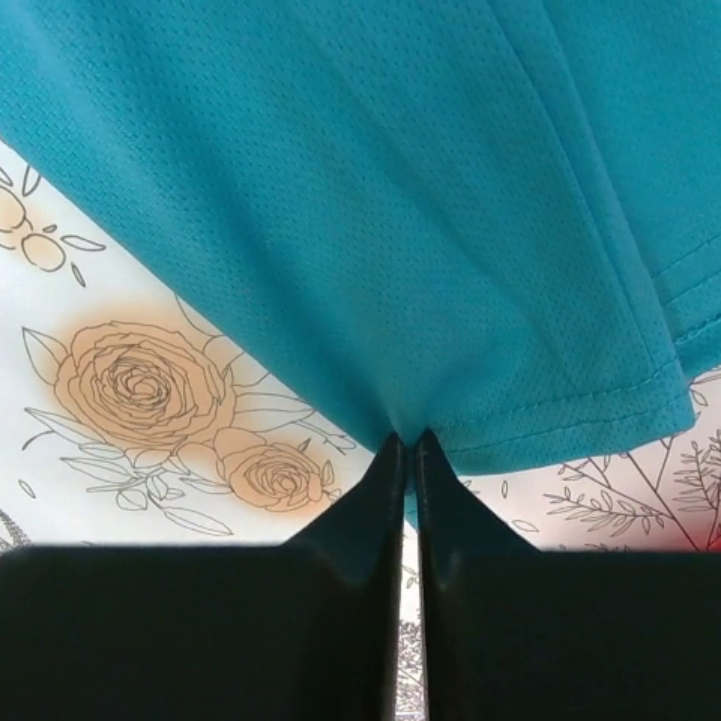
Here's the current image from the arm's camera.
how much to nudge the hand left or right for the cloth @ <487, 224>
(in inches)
Taken left-right from the claw, the cloth @ <487, 224> is located 0.6 inches to the right.
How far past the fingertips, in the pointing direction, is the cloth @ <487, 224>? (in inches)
Along the gripper's pointing direction, the cloth @ <487, 224> lies ahead of the fingertips by 0.6 inches.
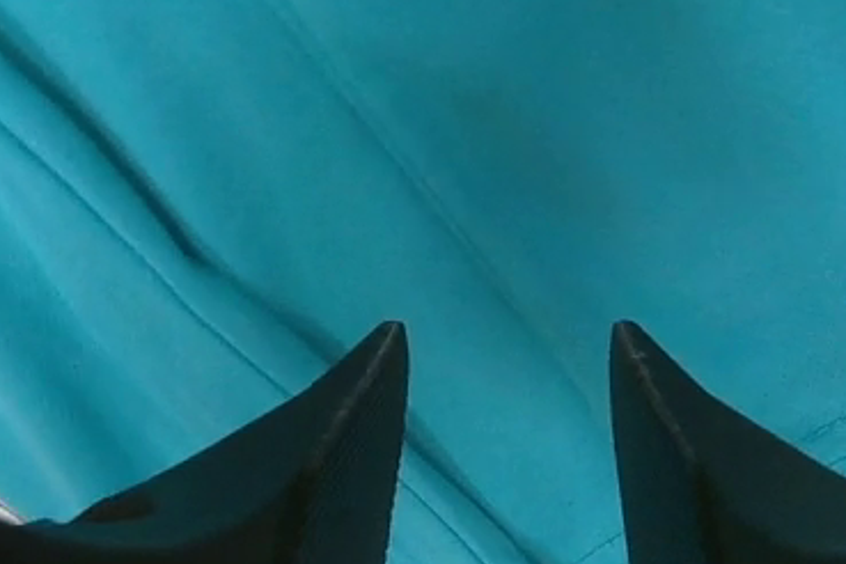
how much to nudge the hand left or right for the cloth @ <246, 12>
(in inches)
Taken left-right from the claw, the cloth @ <246, 12> is located 1.9 inches to the left.
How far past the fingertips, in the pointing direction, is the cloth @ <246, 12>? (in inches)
Along the gripper's pointing direction, the cloth @ <246, 12> lies ahead of the fingertips by 2.2 inches.
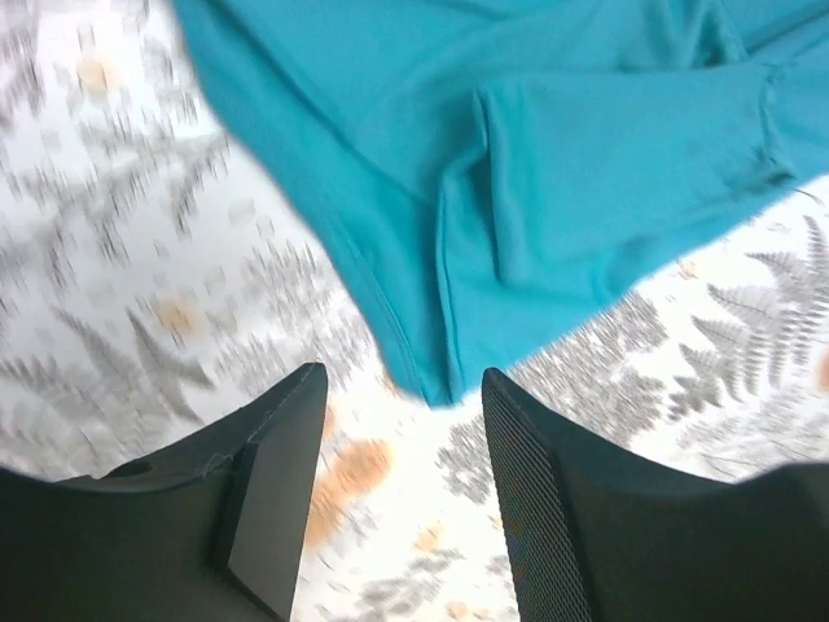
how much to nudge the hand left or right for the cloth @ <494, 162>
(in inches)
Taken left-right from the claw, the cloth @ <494, 162> is located 1.5 inches to the right.
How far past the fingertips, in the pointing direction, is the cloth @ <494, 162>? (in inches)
Along the gripper's pointing direction, the cloth @ <494, 162> lies ahead of the fingertips by 3.9 inches.
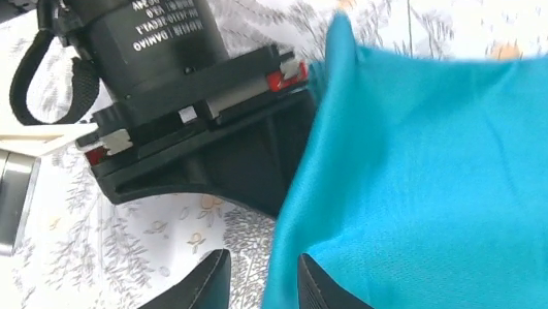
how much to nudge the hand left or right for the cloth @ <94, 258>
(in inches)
Taken left-right from the claw, the cloth @ <94, 258> is located 4.4 inches to the left.
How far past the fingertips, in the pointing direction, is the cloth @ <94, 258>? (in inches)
Along the gripper's pointing direction, the cloth @ <94, 258> lies ahead of the fingertips by 2.6 inches.
